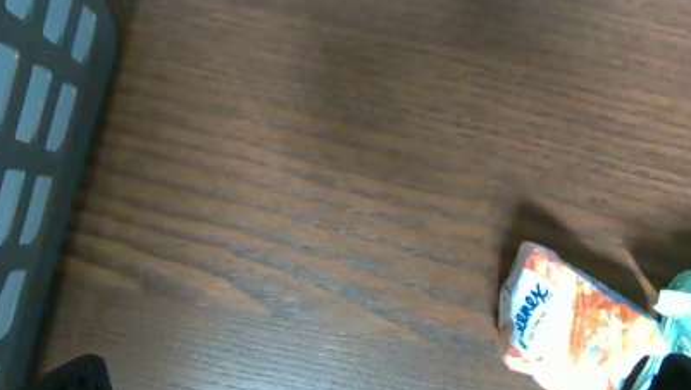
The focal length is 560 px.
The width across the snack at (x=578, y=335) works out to 5.7 cm.
